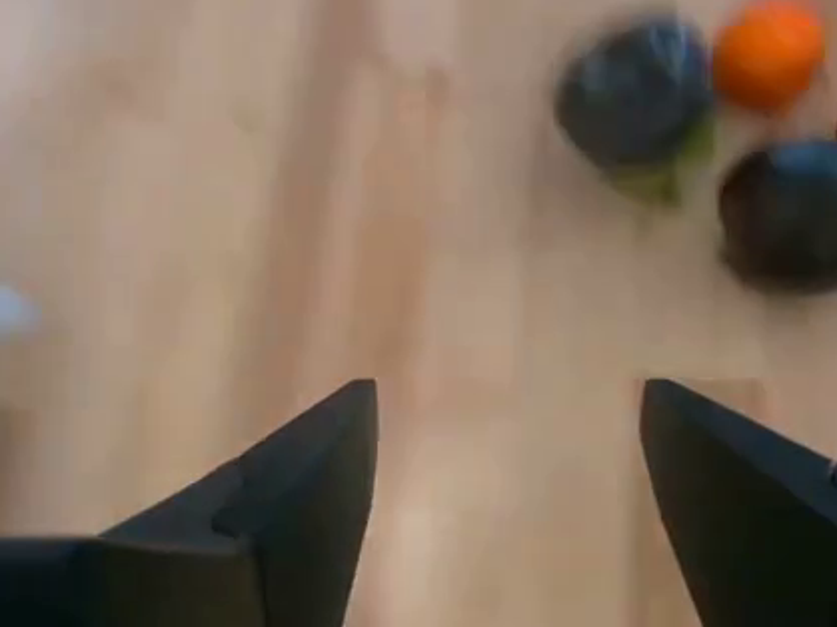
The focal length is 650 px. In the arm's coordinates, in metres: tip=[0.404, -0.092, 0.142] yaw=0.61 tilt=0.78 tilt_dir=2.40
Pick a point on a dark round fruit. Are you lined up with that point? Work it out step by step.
Dark round fruit: pixel (806, 206)
Where the gripper would land if it went straight down: (573, 498)
Offset right in the image ≈ 0.087 m
Offset up in the image ≈ 0.087 m
Image right, in the arm's axes = (cos(yaw), sin(yaw)) = (cos(0.61), sin(0.61)) = (0.820, 0.573)
Image up, in the arm's axes = (-sin(yaw), cos(yaw)) = (-0.573, 0.820)
Move = offset right · image right + offset up · image up = 0.087 · (0.820, 0.573) + 0.087 · (-0.573, 0.820) = (0.021, 0.121) m
Goal = tip + move = (0.404, -0.092) + (0.021, 0.121) = (0.425, 0.029) m
Length of the move = √(0.021² + 0.121²) = 0.123 m
Lined up (within 0.02 m)? 0.123 ≥ 0.02, so no
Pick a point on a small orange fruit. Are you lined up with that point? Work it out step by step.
Small orange fruit: pixel (770, 46)
Where the gripper would land if it went straight down: (573, 498)
Offset right in the image ≈ 0.090 m
Offset up in the image ≈ 0.162 m
Image right, in the arm's axes = (cos(yaw), sin(yaw)) = (cos(0.61), sin(0.61)) = (0.820, 0.573)
Image up, in the arm's axes = (-sin(yaw), cos(yaw)) = (-0.573, 0.820)
Move = offset right · image right + offset up · image up = 0.090 · (0.820, 0.573) + 0.162 · (-0.573, 0.820) = (-0.019, 0.184) m
Goal = tip + move = (0.404, -0.092) + (-0.019, 0.184) = (0.385, 0.092) m
Length of the move = √((-0.019)² + 0.184²) = 0.185 m
Lined up (within 0.02 m)? 0.185 ≥ 0.02, so no
